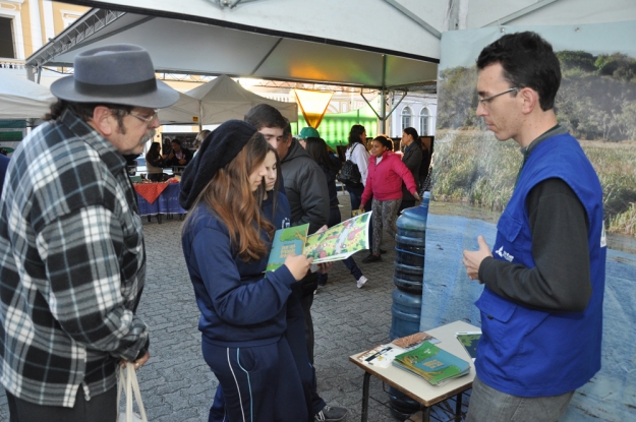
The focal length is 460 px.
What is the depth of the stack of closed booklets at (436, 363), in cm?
216.3
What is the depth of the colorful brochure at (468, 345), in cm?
238.1
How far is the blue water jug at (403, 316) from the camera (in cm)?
347.9
